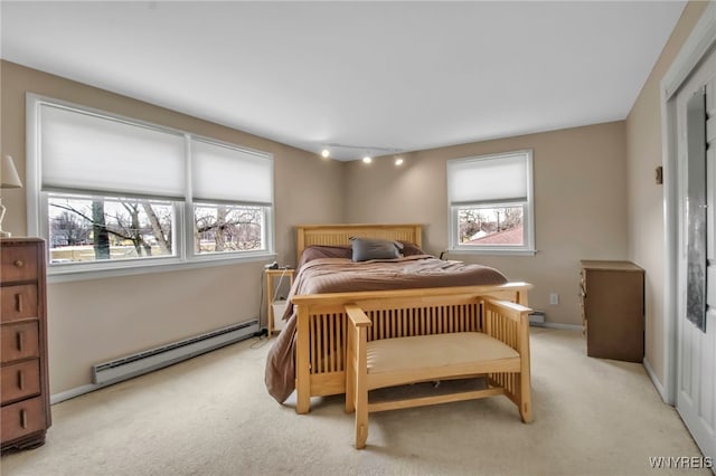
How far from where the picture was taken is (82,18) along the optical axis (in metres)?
1.63

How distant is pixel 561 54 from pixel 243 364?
3339 mm

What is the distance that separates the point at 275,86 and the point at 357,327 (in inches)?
76.3

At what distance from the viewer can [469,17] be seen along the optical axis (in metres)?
1.66

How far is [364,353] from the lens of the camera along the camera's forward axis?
1640 millimetres

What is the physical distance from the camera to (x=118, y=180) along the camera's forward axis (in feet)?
8.22

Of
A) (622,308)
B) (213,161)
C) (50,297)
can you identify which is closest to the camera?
(50,297)

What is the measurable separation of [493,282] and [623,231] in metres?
2.10

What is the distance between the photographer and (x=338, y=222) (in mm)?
4863

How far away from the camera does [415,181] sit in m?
4.41

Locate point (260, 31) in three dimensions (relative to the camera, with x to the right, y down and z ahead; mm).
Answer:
(-555, -1169, 1765)

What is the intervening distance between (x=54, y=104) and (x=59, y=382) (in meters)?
1.95

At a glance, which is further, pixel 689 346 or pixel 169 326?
pixel 169 326

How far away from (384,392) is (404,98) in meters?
2.36

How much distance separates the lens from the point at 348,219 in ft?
16.3

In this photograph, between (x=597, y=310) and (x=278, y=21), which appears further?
(x=597, y=310)

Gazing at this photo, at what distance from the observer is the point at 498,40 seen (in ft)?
6.15

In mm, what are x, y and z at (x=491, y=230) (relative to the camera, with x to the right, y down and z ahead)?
(1722, -94, 4012)

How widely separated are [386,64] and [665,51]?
1.75 metres

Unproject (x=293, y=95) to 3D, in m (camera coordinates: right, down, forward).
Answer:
(-0.53, -1.18, 2.59)

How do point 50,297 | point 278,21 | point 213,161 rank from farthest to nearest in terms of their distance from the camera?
point 213,161
point 50,297
point 278,21

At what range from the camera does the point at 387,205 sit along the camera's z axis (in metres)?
4.63

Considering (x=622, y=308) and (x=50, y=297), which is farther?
(x=622, y=308)
